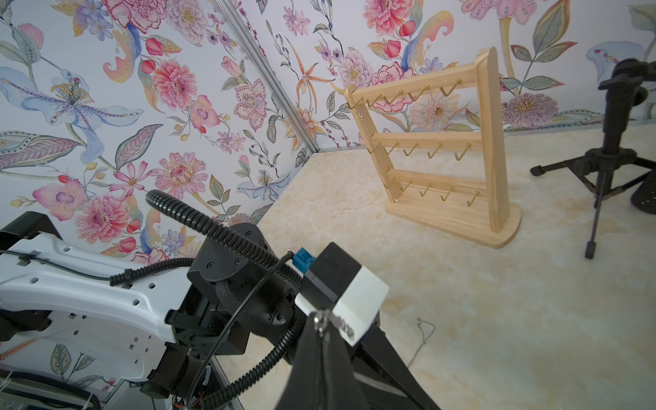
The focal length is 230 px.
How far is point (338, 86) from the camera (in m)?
0.747
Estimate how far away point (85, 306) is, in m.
0.216
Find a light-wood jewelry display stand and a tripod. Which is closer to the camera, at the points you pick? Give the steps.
Light-wood jewelry display stand: pixel (463, 207), depth ≈ 44.2 cm
Tripod: pixel (586, 164), depth ≈ 30.6 cm
Compare the depths: 30.6 < 44.2
Closer to the camera: tripod
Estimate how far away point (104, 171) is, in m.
0.613
